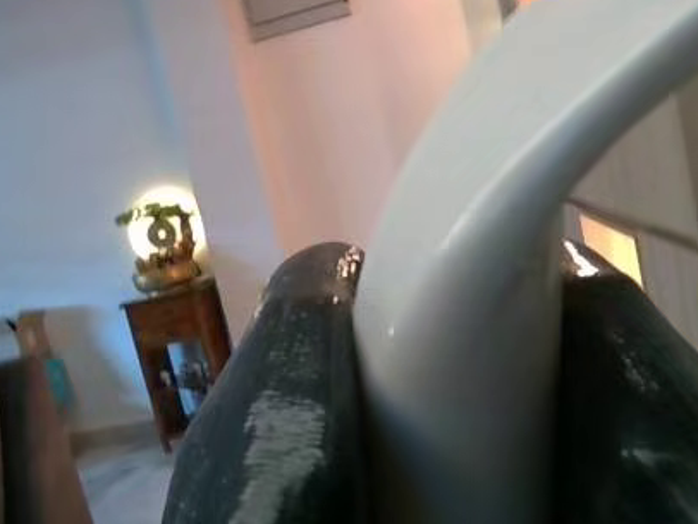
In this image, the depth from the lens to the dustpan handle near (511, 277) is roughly 5.7 centimetres.
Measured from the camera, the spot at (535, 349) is 6.1 centimetres away.
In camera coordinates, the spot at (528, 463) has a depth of 6.5 centimetres.
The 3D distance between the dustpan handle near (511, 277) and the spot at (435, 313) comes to 0.7 centimetres.
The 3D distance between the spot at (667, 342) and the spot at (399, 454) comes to 2.6 centimetres.
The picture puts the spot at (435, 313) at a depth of 5.9 centimetres.
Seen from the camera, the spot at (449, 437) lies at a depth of 6.2 centimetres.
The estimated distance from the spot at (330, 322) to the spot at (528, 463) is 2.3 centimetres.
